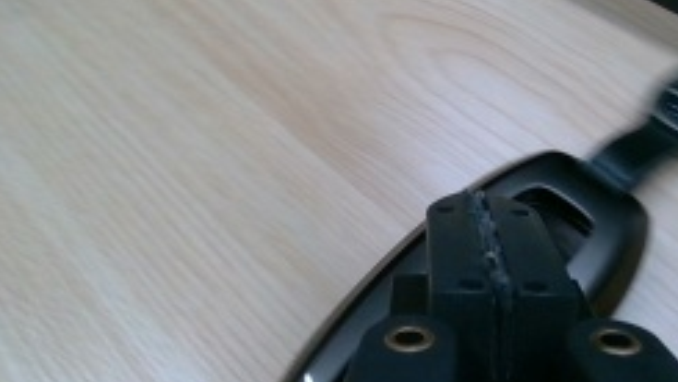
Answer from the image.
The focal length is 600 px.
Depth to the fob at 601,236, please. (Unit: mm)

99 mm.

Between pixel 565,322 and pixel 106,51, which is at greater depth?

Pixel 106,51.

From the camera's point of view, is pixel 23,233 or pixel 513,269 farther away?

Pixel 23,233.

What's the distance to pixel 291,29 from the camera position, in mm?

184 mm.

How much distance separates the camera from pixel 267,89, in mm?

171 mm.

What distance is pixel 363,156 from the camera at, in mm?

152 mm.

